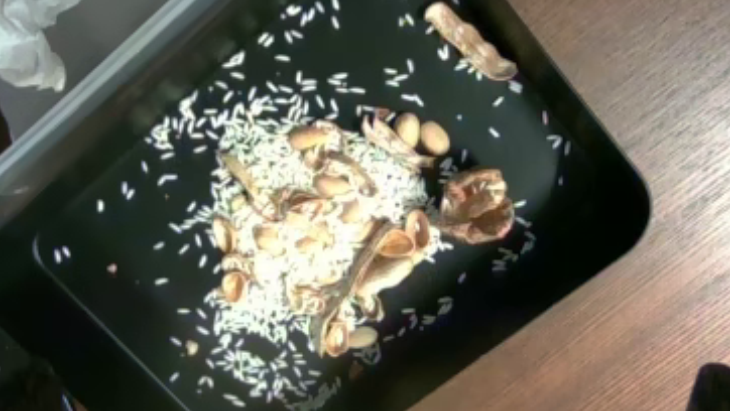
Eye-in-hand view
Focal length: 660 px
What distance separates the spot at pixel <714, 234> from the camera in cm? Reply in plain English.
The distance between the lens and the spot at pixel <714, 234> is 32.7 centimeters.
What's the depth of the spot at pixel <523, 93> in this frame in cm? Reply in plain English.
The spot at pixel <523, 93> lies at roughly 30.6 centimeters from the camera.
If I'm looking through this camera, how far away is the spot at pixel <319, 23> in cm? Reply in plain English.
The spot at pixel <319, 23> appears at a camera distance of 30.1 centimeters.
For this image, determine the depth of the spot at pixel <414, 133>. I need it in cm. Reply in plain English.
From the lens, the spot at pixel <414, 133> is about 31.3 centimeters away.
Estimate the camera's range to the spot at pixel <17, 111>. I need it in cm. Reply in plain English.
From where the picture was taken, the spot at pixel <17, 111> is about 31.7 centimeters away.
13 centimeters — is the spot at pixel <339, 49> closer than that to the camera?
No
Give me the range from the camera to the spot at pixel <605, 77>. I need it in cm. Reply in plain English.
From where the picture was taken, the spot at pixel <605, 77> is about 30.6 centimeters away.
Straight-line distance, the spot at pixel <523, 93> to the spot at pixel <605, 77> in cm? Reply in plain English.
The distance separating the spot at pixel <523, 93> and the spot at pixel <605, 77> is roughly 4.1 centimeters.
